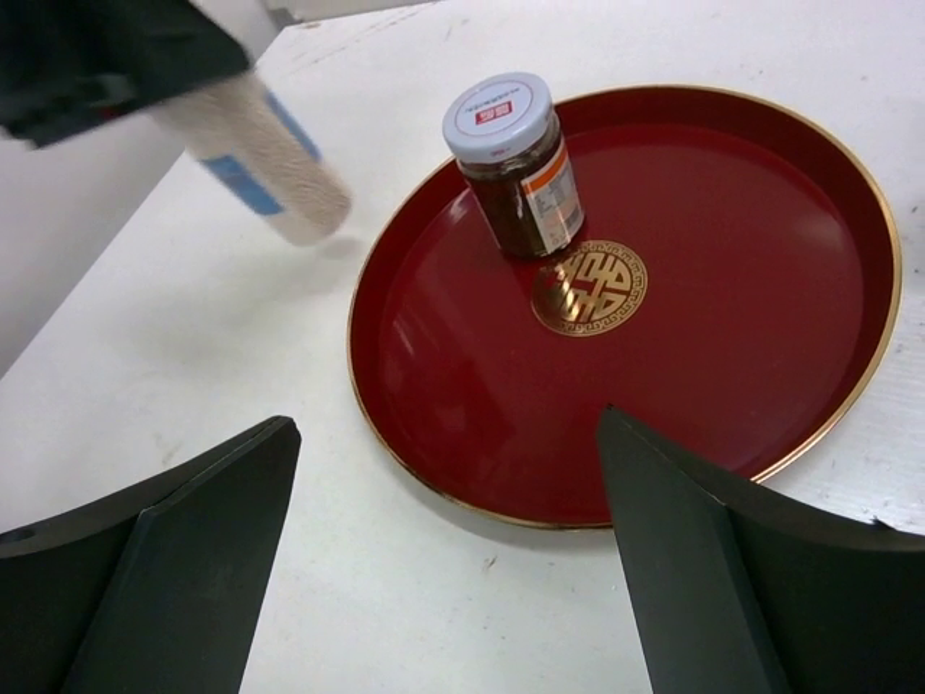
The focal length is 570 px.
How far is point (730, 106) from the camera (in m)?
0.351
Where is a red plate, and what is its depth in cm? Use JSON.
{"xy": [730, 266], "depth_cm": 31.3}
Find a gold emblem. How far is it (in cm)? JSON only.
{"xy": [588, 292], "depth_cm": 33.9}
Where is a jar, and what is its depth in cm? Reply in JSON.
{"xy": [502, 133], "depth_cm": 29.2}
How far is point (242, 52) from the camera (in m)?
0.288
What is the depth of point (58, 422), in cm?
47.6
